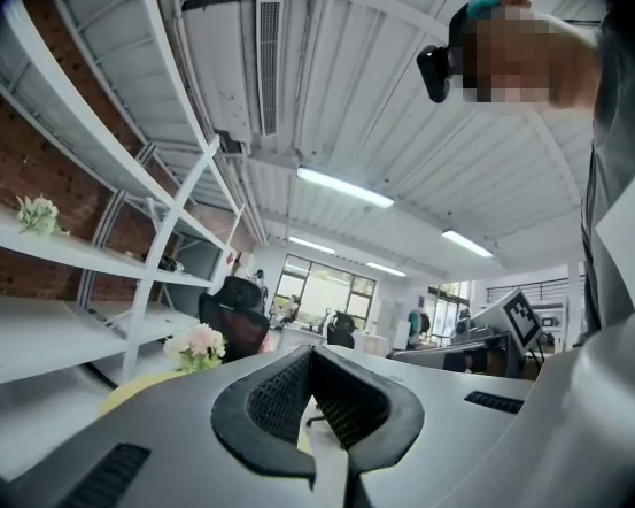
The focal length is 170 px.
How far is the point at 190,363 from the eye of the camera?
0.309 meters

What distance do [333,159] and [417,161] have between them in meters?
0.987

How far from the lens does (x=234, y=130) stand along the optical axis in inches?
58.48

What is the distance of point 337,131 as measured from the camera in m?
1.655

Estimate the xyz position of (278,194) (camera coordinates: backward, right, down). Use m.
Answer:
(-3.115, -0.720, -1.114)

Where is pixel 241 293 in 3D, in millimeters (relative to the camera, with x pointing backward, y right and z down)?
(-969, -454, 238)

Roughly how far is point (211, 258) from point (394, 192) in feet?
8.139

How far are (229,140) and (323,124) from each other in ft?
3.500

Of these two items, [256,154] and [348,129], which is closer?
[348,129]

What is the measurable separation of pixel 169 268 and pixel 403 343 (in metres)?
6.343

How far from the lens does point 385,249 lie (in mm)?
4224

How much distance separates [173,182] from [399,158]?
2386mm

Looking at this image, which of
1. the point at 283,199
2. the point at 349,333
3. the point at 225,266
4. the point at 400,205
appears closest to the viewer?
the point at 349,333

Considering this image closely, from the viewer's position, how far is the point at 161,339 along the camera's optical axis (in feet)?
4.407

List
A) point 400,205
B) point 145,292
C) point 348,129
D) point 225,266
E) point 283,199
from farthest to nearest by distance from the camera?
1. point 283,199
2. point 400,205
3. point 225,266
4. point 348,129
5. point 145,292

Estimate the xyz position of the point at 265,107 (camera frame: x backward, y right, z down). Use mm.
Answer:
(-1252, -438, -1313)

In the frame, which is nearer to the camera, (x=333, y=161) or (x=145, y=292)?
(x=145, y=292)

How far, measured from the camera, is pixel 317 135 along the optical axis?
1752 mm

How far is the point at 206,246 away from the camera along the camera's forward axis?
172.4 centimetres

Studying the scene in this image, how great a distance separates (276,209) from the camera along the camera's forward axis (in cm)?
371.2

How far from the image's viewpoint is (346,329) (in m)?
1.299

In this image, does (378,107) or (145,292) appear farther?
(378,107)

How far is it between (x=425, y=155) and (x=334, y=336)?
2.036 metres
